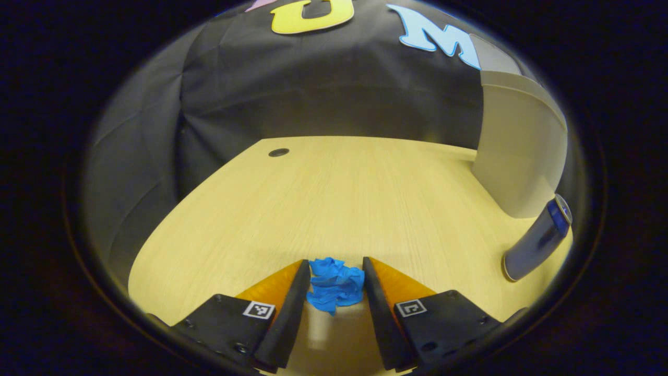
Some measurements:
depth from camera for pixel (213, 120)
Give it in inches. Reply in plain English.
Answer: Depth: 19.9 inches.
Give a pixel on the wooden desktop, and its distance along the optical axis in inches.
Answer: (313, 198), 10.5 inches
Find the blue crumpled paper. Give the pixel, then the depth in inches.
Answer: (334, 286), 4.8 inches
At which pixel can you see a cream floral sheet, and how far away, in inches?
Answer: I can't spot any cream floral sheet.
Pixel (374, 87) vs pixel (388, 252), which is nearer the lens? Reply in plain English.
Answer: That's pixel (388, 252).
